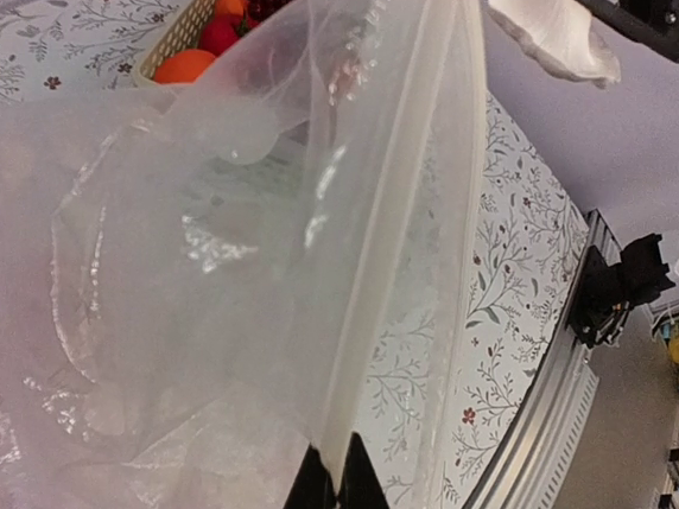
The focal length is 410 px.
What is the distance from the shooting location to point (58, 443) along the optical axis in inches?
8.18

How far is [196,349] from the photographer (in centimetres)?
28.1

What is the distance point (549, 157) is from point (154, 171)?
69.5 centimetres

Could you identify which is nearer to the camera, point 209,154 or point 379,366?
point 209,154

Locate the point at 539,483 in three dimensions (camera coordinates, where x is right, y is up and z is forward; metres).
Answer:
(0.237, -0.273, 0.389)

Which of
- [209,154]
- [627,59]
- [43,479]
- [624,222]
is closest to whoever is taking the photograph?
[43,479]

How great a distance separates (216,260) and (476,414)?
29.6 cm

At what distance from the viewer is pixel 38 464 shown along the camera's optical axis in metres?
0.195

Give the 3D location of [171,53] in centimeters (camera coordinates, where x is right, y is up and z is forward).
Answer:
(-14.4, 17.1, 29.7)

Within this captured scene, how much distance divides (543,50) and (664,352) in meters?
0.863

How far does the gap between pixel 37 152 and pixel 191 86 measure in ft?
0.478

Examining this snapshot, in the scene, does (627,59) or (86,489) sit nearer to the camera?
(86,489)

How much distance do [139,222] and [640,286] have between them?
0.609m

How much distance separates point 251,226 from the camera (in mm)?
332

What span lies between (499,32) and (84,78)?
658mm

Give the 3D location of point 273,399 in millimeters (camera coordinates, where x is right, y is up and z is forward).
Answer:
(-50, -111, 293)

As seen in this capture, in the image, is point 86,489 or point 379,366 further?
point 379,366

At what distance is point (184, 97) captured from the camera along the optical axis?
1.015 feet

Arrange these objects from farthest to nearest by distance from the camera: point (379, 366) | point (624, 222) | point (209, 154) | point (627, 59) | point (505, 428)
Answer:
point (624, 222)
point (627, 59)
point (505, 428)
point (379, 366)
point (209, 154)

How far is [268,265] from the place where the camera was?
1.086ft

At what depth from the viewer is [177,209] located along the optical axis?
0.311 m

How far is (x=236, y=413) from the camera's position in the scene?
27.6 centimetres

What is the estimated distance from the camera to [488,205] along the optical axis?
0.510 m
